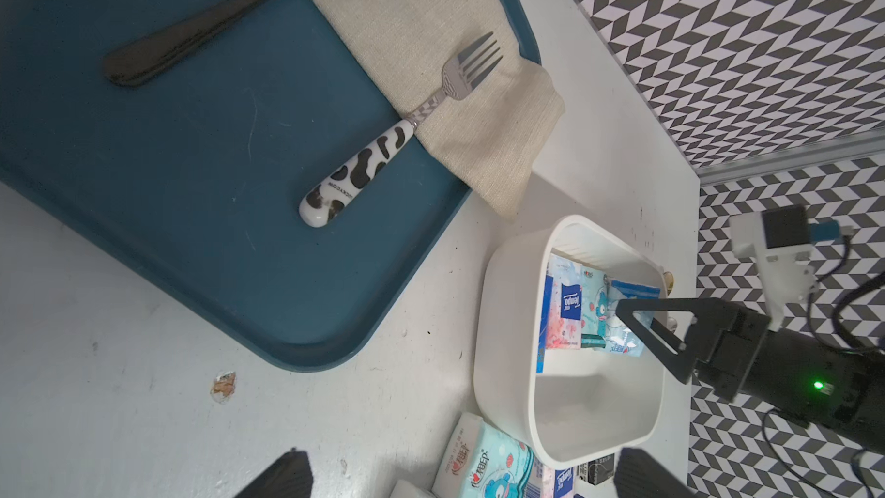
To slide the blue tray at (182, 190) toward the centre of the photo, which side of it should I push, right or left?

left

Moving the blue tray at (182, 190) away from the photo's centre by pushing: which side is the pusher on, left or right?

right

